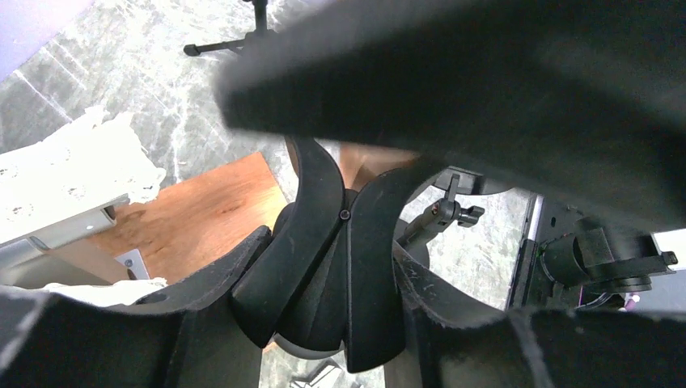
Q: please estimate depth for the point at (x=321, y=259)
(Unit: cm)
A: The point at (x=321, y=259) sits about 9.7 centimeters away.
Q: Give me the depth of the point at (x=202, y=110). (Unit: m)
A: 0.473 meters or so.
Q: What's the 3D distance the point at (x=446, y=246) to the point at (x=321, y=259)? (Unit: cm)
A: Just about 39.0 centimeters.
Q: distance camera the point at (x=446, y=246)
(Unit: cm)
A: Depth: 45.7 centimeters.
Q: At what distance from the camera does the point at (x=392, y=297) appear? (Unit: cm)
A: I'd estimate 9.5 centimeters.
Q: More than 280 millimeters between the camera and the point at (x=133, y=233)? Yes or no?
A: Yes
